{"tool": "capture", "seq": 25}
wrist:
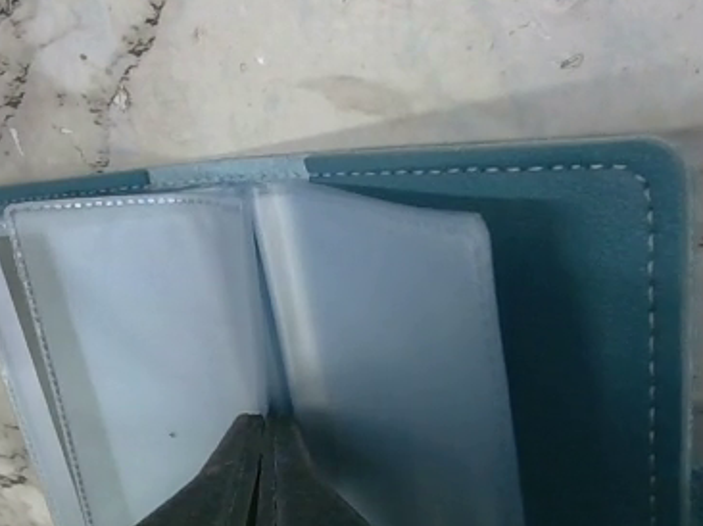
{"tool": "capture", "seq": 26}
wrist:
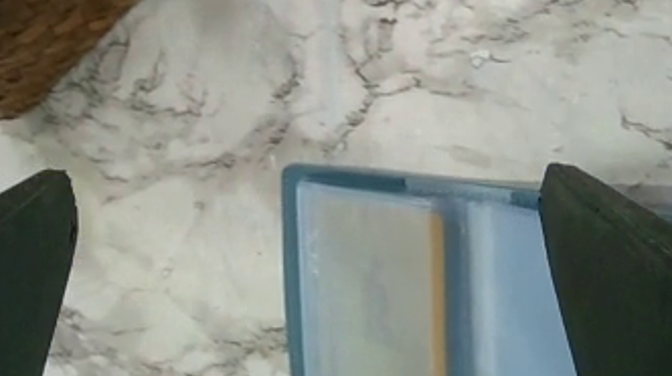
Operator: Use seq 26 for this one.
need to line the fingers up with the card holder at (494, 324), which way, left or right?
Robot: Right.
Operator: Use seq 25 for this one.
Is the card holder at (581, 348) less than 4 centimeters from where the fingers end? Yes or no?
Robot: No.
